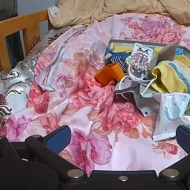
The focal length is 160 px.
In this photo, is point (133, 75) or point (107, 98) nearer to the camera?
point (107, 98)

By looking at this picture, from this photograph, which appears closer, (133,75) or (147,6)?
(133,75)

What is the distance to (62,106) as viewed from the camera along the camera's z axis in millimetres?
292

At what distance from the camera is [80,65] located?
1.202 ft

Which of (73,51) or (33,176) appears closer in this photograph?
(33,176)

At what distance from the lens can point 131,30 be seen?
29.34 inches

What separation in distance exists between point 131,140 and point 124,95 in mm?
98

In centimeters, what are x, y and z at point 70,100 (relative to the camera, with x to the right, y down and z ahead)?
(-4.9, 1.1, 32.7)

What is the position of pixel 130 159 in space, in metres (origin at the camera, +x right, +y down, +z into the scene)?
(0.047, 0.093, 0.214)

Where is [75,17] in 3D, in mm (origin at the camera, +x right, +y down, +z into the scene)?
(-117, -406, 787)

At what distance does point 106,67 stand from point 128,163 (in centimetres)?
21.5

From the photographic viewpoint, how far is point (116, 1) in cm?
82.9

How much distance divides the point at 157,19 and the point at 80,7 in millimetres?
476

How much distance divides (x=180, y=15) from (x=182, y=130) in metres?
0.831

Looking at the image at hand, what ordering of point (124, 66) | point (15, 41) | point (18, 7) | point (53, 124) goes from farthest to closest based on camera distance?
point (15, 41) → point (18, 7) → point (124, 66) → point (53, 124)

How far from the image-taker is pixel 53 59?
39.2 cm

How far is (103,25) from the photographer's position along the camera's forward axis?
2.588ft

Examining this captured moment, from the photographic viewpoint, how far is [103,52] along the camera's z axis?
57.6cm

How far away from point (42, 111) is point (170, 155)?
0.714 feet

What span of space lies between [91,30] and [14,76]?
370 millimetres

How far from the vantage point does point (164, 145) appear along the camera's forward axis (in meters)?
0.233

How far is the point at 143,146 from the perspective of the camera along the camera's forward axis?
0.776 ft

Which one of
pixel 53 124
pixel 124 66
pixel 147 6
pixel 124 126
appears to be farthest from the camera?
pixel 147 6
